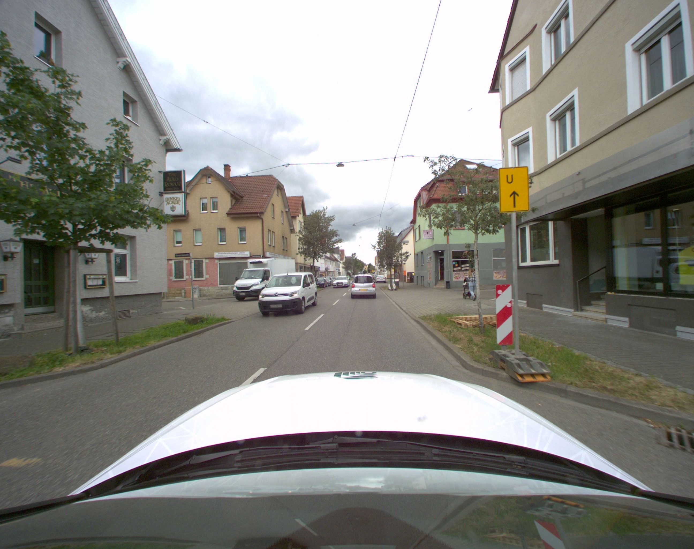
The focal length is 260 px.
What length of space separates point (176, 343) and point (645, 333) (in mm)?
10712

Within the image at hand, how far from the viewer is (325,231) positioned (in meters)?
28.2

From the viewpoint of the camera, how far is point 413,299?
1530cm

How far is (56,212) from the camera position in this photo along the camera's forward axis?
4.84 meters

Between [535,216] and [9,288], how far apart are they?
47.7 ft

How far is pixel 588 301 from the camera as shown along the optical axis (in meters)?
7.74

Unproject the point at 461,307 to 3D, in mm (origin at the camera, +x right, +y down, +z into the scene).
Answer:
(4625, 1408, 10906)

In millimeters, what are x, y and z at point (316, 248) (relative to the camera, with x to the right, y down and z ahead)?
(-3722, -2565, 27559)

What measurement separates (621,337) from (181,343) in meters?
9.94

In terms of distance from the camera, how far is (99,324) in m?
9.24

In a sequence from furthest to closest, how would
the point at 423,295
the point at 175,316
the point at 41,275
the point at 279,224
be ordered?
the point at 279,224 → the point at 423,295 → the point at 175,316 → the point at 41,275

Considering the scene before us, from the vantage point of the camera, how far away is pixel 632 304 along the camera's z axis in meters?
6.09

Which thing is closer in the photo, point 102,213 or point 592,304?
point 102,213

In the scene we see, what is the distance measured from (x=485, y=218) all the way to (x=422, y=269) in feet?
27.8

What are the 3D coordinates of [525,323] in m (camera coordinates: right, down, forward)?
(4.77, 1.36, 7.12)

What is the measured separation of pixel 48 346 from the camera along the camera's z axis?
638 cm

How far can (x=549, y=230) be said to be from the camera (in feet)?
29.1

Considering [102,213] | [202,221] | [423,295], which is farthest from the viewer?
[202,221]

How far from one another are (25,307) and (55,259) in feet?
5.79

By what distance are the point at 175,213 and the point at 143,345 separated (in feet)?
26.4

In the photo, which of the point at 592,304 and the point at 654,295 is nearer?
the point at 654,295

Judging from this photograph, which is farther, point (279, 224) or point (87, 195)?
point (279, 224)

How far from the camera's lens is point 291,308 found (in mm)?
10726
